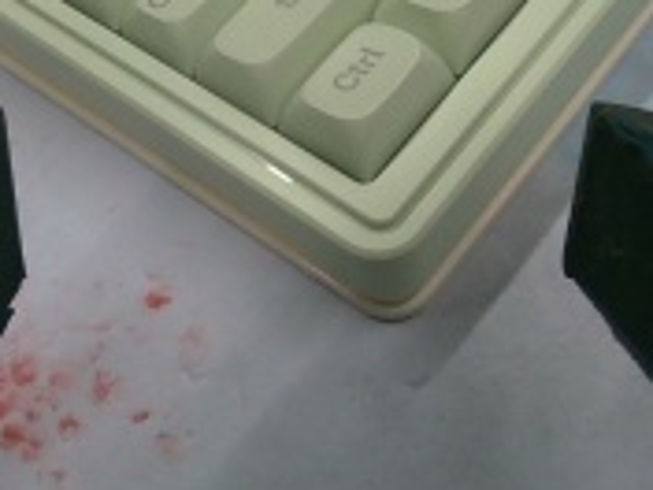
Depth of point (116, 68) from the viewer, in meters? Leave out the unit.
0.138
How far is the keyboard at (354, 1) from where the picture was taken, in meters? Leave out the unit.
0.129
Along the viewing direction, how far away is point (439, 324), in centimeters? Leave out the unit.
13.1
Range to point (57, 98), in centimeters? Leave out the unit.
16.6
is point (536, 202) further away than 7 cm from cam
yes
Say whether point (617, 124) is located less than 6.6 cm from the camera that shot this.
no
